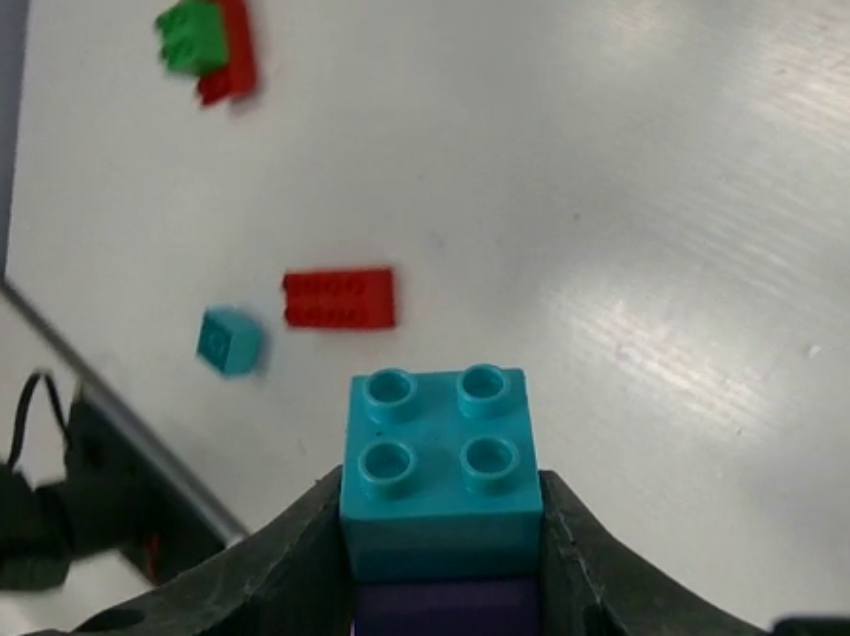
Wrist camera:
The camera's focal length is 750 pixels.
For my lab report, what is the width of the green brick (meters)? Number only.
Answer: 0.033
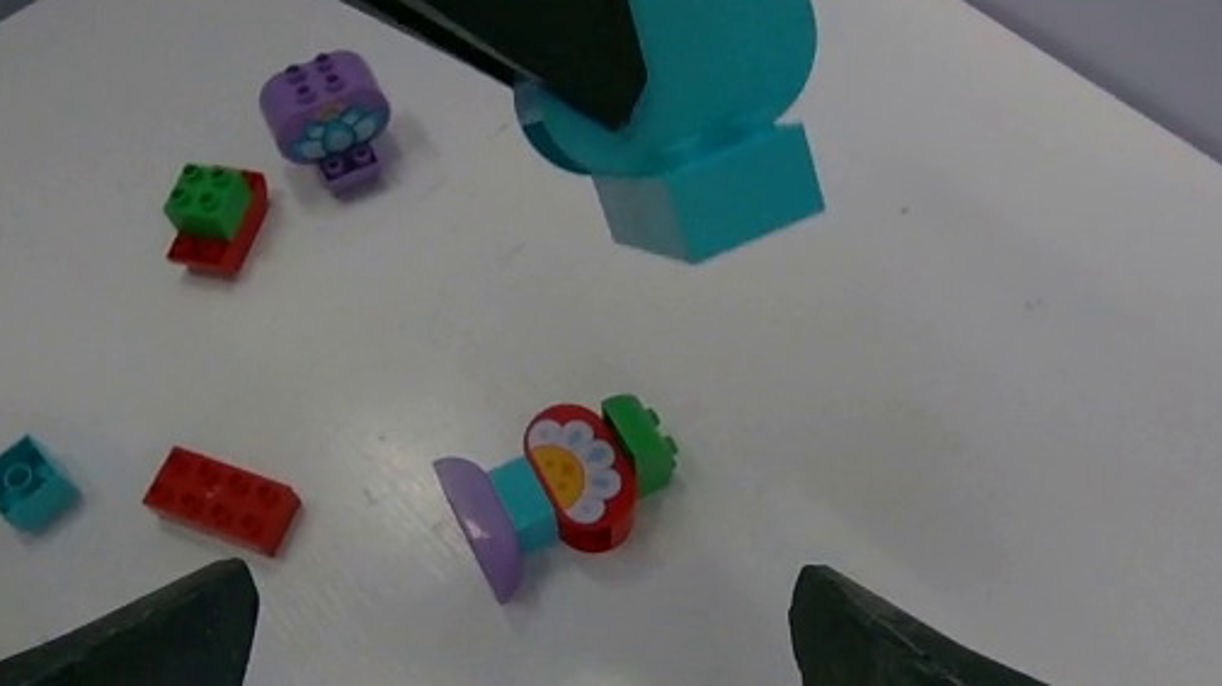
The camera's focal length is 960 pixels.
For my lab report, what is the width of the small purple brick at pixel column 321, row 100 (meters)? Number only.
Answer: 0.058
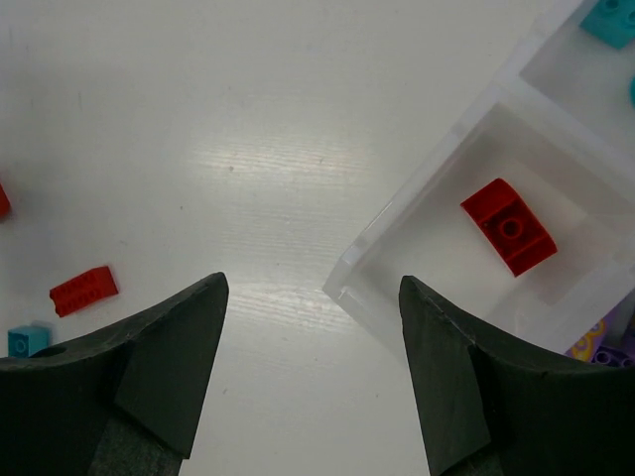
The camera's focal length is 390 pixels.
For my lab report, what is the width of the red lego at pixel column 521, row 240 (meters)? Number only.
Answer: 0.031
